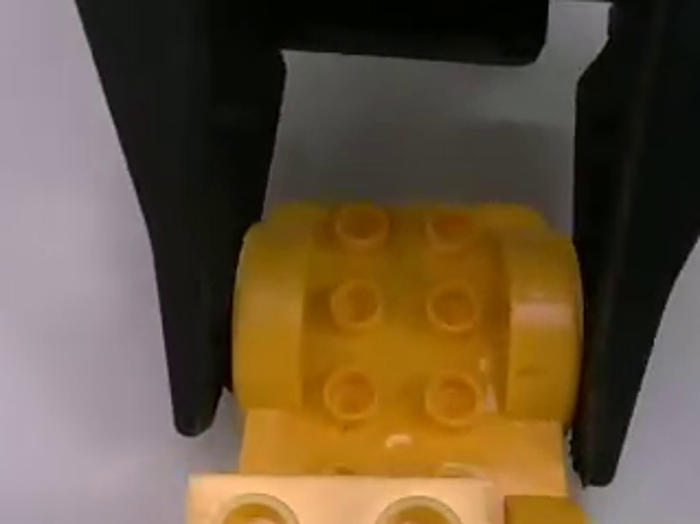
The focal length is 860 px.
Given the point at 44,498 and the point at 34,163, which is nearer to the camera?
the point at 44,498

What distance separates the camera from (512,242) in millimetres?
139

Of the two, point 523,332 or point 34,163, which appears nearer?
point 523,332

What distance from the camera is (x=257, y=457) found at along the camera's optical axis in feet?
0.435

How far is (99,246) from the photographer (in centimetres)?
17.8

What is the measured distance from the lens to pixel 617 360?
0.125 meters

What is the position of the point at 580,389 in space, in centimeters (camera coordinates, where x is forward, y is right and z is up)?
(13.1, 3.5, -1.9)

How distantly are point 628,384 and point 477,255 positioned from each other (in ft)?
0.105

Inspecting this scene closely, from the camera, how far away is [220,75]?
0.125 metres

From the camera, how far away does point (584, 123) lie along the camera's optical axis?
145 millimetres

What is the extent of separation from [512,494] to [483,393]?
16 mm

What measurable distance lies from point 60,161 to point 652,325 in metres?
0.130

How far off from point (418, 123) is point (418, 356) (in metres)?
0.070

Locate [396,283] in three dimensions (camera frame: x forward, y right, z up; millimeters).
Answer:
(142, 7, -4)

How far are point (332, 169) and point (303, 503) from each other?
0.348ft

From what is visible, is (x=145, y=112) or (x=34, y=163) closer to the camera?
(x=145, y=112)

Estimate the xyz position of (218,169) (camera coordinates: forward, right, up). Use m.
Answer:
(0.130, -0.020, 0.014)

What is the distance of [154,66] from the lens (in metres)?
0.118

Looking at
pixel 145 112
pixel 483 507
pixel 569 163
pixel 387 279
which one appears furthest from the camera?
pixel 569 163

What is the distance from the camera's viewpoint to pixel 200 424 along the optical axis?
0.455 ft

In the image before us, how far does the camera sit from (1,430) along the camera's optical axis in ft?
0.519

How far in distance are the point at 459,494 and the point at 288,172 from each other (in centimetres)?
10.8

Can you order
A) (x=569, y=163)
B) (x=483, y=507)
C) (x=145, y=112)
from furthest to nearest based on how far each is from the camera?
(x=569, y=163) > (x=145, y=112) > (x=483, y=507)
